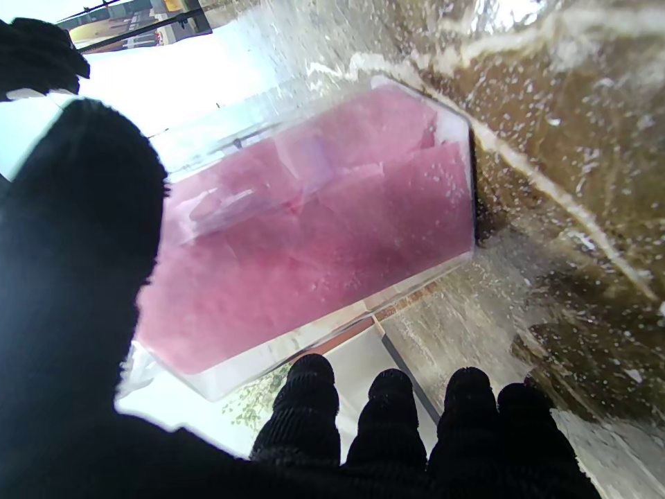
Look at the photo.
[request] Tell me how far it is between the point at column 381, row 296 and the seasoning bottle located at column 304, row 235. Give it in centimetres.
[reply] 3.5 cm
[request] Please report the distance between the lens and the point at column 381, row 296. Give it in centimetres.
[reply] 11.8 cm
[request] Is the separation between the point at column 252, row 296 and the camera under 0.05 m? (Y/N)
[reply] N
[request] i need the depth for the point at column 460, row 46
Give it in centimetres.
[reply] 9.3 cm
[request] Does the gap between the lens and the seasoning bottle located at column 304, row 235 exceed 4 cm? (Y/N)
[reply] Y
